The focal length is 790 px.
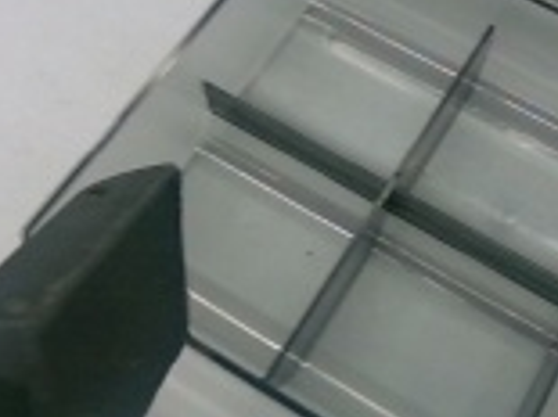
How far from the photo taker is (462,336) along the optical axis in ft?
0.690

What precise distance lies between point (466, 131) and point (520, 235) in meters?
0.036

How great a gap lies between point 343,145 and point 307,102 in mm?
19

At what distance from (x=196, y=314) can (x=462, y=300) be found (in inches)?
2.87

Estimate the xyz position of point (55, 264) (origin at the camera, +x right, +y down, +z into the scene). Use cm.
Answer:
(-2.0, 0.5, 7.8)

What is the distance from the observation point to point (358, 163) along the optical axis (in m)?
0.231

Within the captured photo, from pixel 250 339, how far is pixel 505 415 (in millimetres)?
71

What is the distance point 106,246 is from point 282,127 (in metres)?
0.155

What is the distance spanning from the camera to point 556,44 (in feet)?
0.686

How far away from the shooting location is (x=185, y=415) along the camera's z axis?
0.694 feet

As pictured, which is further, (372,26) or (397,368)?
(372,26)

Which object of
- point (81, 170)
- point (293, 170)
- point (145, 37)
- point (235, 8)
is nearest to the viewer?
point (81, 170)

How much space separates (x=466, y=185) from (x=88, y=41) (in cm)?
12.8

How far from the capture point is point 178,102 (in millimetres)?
213

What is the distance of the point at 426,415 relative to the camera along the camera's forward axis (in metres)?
0.204

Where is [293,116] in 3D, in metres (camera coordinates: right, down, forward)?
(0.005, -0.028, 0.239)

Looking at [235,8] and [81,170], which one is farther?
[235,8]

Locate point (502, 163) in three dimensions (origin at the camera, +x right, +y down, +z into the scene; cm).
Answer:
(6.7, -1.3, 22.7)

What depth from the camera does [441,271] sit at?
21.7 centimetres

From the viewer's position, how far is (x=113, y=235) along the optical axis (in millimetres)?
83

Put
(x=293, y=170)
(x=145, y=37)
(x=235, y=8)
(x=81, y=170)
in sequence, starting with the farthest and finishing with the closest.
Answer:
(x=145, y=37)
(x=293, y=170)
(x=235, y=8)
(x=81, y=170)

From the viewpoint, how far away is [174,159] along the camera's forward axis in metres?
0.229

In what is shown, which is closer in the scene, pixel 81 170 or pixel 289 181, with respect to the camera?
pixel 81 170
